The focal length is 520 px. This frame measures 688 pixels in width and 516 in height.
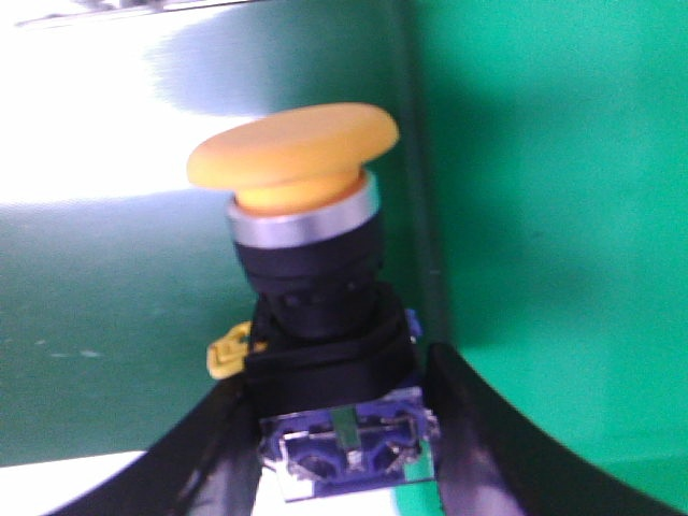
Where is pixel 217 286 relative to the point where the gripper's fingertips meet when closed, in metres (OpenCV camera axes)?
(-0.039, -0.020, 0.037)

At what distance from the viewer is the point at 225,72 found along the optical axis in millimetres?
137

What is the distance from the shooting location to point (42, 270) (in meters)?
0.15

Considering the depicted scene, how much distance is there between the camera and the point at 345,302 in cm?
9.8

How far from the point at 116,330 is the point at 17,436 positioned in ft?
0.13

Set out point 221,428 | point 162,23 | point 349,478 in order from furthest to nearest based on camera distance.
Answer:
1. point 162,23
2. point 349,478
3. point 221,428

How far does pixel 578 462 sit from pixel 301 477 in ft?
0.18

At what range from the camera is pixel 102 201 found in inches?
5.74

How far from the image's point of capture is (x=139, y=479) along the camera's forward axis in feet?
0.23

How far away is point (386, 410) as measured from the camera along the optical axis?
4.06 inches

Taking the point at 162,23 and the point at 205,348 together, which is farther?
the point at 205,348

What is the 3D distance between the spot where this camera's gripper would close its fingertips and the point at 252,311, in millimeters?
50

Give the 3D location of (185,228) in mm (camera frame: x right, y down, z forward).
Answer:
(-46, -5, 148)

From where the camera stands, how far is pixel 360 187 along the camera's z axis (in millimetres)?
95

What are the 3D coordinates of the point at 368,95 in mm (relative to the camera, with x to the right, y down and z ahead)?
(5, -40, 139)

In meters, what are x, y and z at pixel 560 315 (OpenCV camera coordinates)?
(0.074, 0.024, 0.184)

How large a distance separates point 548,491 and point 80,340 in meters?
0.14

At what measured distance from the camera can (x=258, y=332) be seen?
0.342ft

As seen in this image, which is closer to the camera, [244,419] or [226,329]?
[244,419]

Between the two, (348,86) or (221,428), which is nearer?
(221,428)

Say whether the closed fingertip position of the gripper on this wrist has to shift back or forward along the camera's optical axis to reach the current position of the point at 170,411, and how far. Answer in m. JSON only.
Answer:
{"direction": "forward", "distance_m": 0.035}

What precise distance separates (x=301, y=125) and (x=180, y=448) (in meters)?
0.06

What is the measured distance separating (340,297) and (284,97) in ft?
0.21

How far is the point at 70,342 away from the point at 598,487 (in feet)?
0.49

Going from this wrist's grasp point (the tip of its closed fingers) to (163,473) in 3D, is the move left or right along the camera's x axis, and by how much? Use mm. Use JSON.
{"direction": "left", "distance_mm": 25}

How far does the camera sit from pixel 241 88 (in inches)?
5.42

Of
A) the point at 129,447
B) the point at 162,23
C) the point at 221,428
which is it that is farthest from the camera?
the point at 129,447
